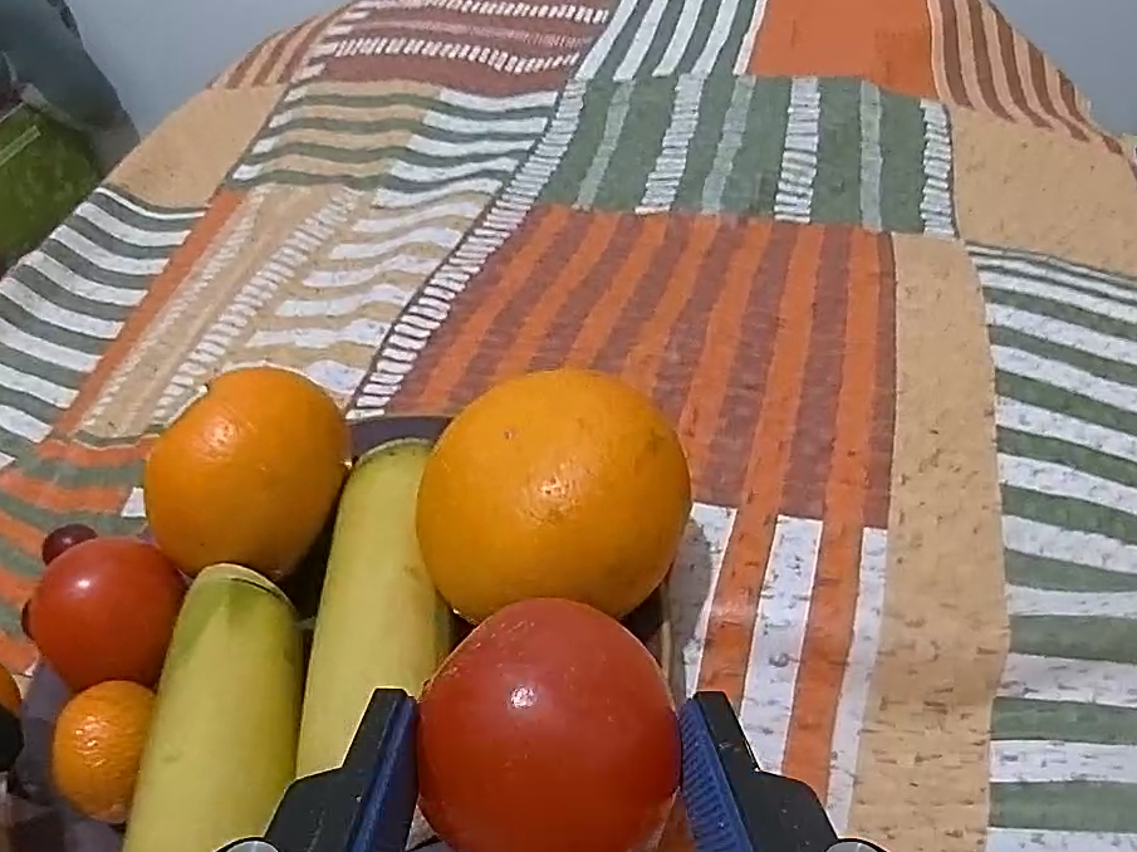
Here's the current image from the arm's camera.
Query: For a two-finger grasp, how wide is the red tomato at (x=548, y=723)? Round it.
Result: roughly 0.04 metres
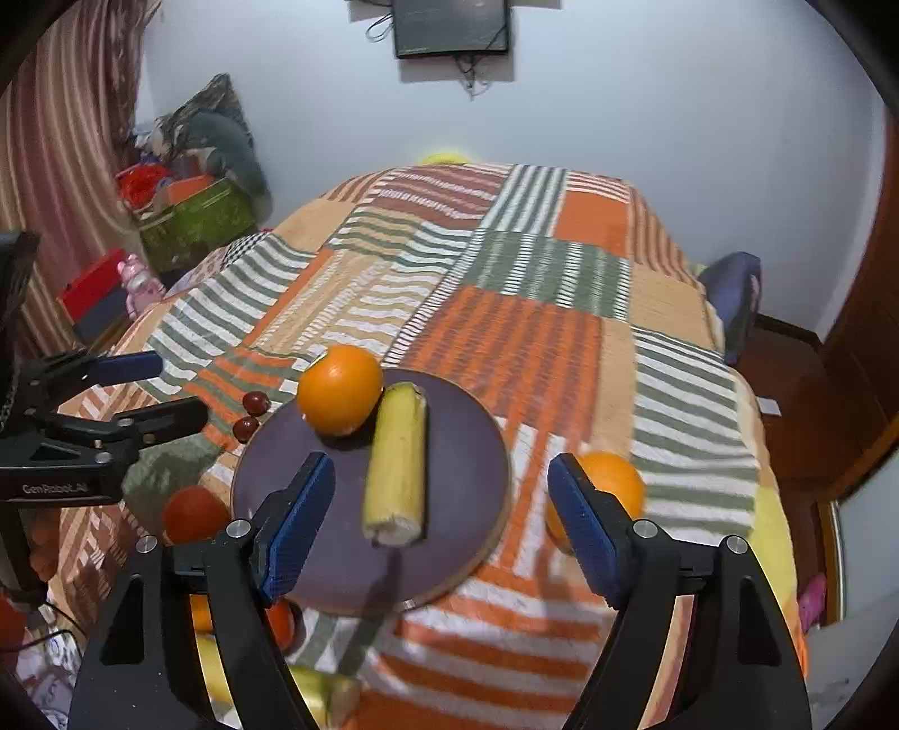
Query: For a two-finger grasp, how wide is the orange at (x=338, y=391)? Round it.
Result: roughly 0.07 metres
